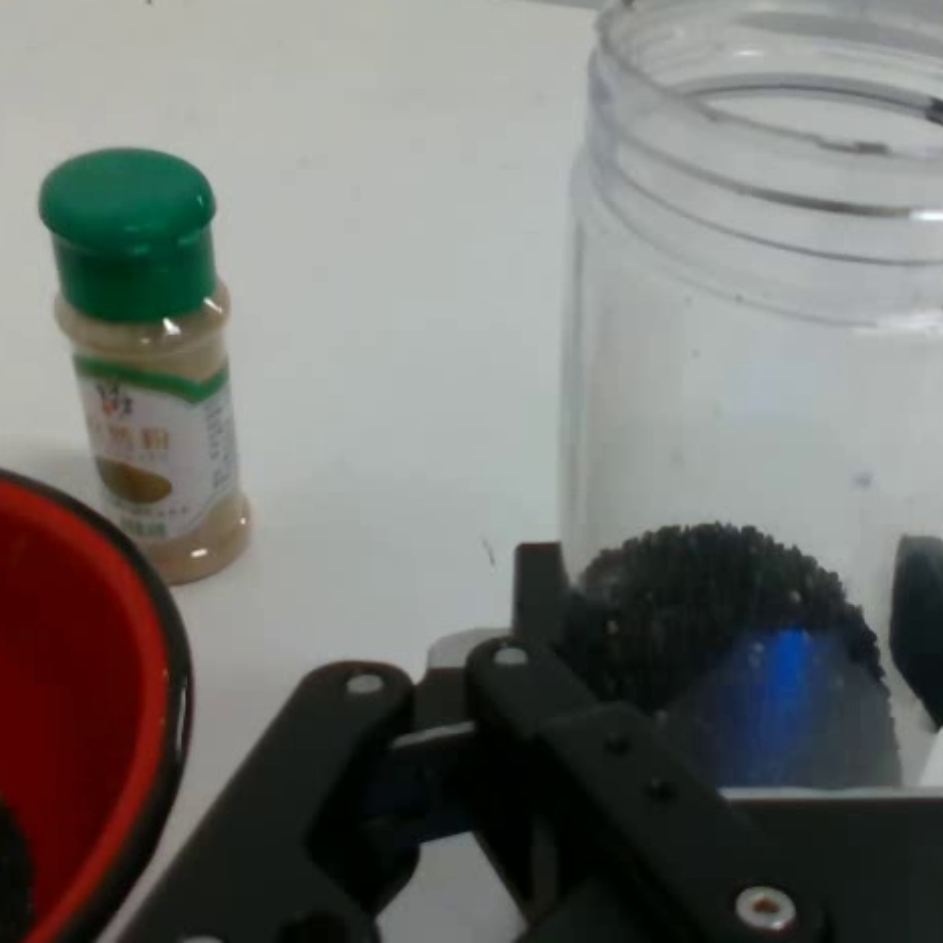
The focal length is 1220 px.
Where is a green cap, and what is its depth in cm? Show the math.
Location: (131, 238)
Edges: (126, 150), (126, 321)
Span in pixels = 321 - 150 = 171 px
Real span ≈ 4.0 cm
Depth = focal length * real span / span in pixels = 1220 * 4.0 / 171 = 28.5 cm
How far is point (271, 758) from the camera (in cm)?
12.4
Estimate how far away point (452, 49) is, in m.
0.654
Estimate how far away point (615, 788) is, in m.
0.109
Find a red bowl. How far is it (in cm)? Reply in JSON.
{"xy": [31, 663], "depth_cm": 25.7}
